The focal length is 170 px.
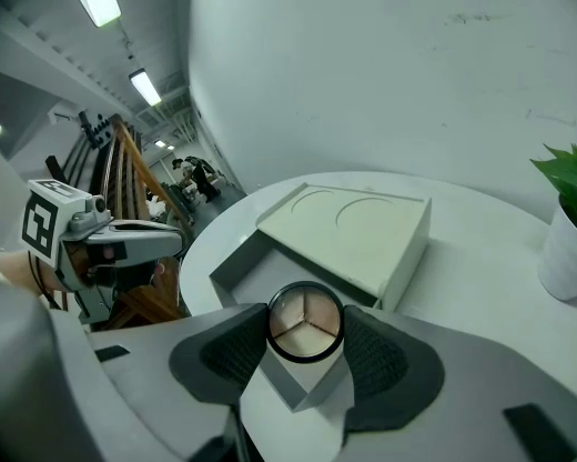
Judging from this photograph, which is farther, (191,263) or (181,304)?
(181,304)

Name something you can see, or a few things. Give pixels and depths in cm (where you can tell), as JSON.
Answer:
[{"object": "round makeup compact", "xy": [305, 325], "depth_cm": 9.2}, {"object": "drawer", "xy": [272, 290]}]

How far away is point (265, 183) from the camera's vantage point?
153.2 centimetres

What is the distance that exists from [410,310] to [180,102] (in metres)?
4.626

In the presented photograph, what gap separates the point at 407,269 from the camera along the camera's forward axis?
154 millimetres

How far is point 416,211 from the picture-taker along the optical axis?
0.161 metres

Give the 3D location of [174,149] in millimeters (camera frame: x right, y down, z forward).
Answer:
(-3164, -2202, 3939)

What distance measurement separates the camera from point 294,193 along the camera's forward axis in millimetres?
329

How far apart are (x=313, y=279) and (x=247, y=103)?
103.8cm

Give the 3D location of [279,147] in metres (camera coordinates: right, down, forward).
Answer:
(-0.057, -0.454, 0.856)

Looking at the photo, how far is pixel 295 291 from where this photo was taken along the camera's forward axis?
0.332 feet

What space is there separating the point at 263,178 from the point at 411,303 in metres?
1.489

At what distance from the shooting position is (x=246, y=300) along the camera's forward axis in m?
0.266

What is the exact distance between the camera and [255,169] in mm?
1523

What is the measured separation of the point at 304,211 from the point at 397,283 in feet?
0.571

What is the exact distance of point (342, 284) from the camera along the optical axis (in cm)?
21.0

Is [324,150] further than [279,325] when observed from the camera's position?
Yes

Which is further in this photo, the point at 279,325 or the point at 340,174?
the point at 340,174
